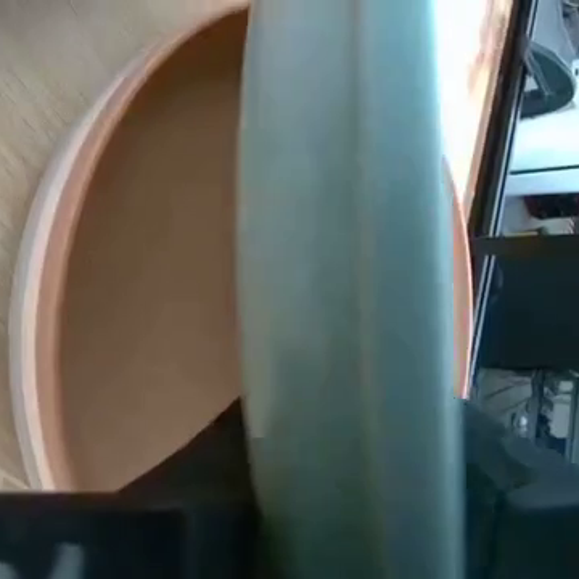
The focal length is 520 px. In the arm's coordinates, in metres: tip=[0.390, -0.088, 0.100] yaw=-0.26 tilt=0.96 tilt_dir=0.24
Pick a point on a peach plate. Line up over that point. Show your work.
Peach plate: at (131, 290)
Where the gripper would land: (159, 362)
Gap right in the image ≈ -0.010 m
Gap up in the image ≈ 0.020 m
Image right, in the arm's axes = (cos(yaw), sin(yaw)) = (cos(-0.26), sin(-0.26)) = (0.966, -0.257)
Image up, in the arm's axes = (-sin(yaw), cos(yaw)) = (0.257, 0.966)
Move = gap right * image right + gap up * image up = -0.010 * (0.966, -0.257) + 0.020 * (0.257, 0.966) = (-0.005, 0.022) m
Goal = tip + move = (0.390, -0.088) + (-0.005, 0.022) = (0.385, -0.066) m
Distance to move = sqrt((-0.005)^2 + 0.022^2) = 0.023 m
Already lined up (within 0.02 m)? 0.023 >= 0.02, so no
